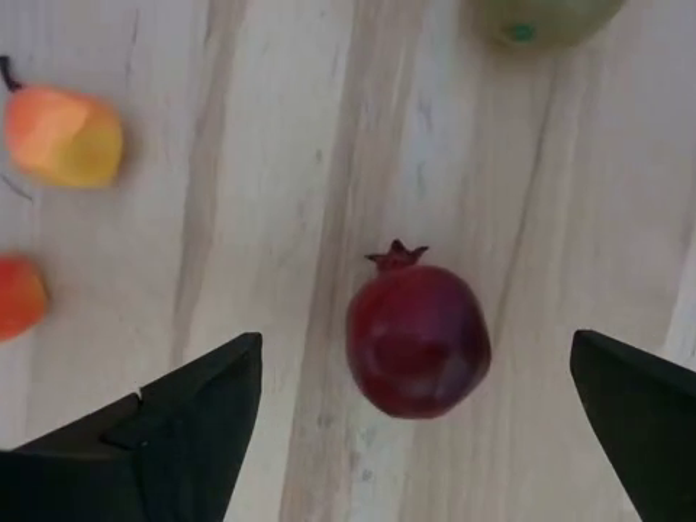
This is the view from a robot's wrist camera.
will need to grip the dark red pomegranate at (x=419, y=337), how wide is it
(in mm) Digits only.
42
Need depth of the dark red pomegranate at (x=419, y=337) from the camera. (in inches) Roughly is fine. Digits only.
5
